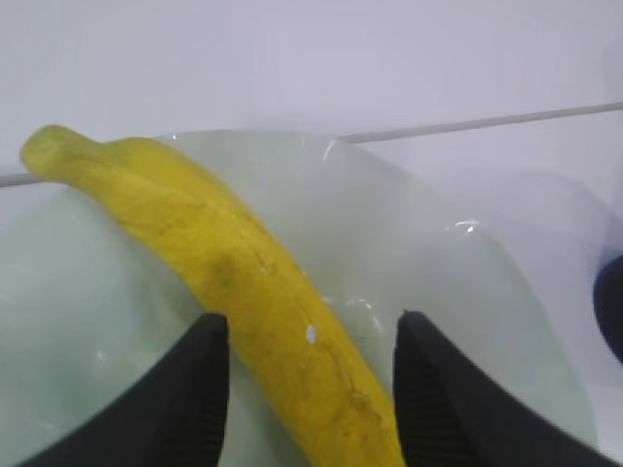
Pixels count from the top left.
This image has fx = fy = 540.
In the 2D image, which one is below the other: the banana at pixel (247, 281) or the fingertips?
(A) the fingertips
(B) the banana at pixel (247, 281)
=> A
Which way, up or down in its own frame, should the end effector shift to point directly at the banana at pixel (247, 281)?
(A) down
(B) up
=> A
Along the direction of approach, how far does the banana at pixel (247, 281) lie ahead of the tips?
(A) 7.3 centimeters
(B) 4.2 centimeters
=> A
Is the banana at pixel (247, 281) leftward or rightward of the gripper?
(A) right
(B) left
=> B
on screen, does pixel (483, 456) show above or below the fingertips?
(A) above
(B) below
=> B
